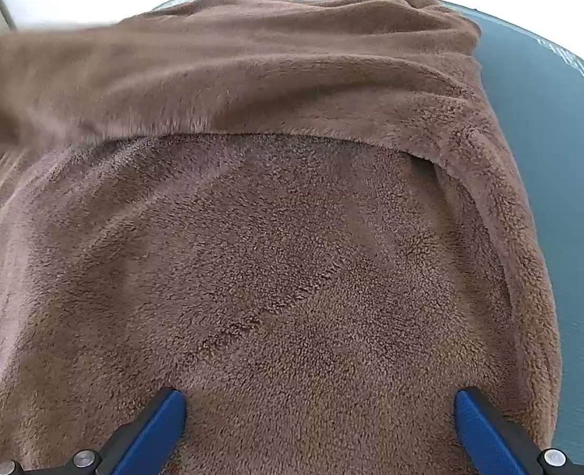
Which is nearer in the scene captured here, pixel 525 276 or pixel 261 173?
pixel 525 276

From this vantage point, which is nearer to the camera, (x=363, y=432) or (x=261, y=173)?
(x=363, y=432)

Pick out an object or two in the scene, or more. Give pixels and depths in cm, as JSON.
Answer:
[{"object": "brown fleece garment", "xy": [291, 262], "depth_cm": 13.3}]

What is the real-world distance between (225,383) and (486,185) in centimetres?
12.8

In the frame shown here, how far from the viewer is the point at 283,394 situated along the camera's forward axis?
0.366 ft

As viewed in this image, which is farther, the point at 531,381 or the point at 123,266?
the point at 123,266

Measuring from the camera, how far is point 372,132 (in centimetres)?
14.0

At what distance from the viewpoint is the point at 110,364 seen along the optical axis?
0.12 m

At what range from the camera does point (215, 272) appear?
0.446 ft

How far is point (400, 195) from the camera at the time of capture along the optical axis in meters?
0.14

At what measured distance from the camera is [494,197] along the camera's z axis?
0.10 m

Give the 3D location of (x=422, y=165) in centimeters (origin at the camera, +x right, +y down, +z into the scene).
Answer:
(6.2, -3.7, 14.5)

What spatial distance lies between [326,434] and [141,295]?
0.333 feet

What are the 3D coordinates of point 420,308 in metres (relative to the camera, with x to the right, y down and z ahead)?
(0.051, 0.027, 0.118)

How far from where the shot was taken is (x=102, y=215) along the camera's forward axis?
0.495ft

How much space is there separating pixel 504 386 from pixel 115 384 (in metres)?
0.16

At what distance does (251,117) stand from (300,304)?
3.70 inches

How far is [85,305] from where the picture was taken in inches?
5.33
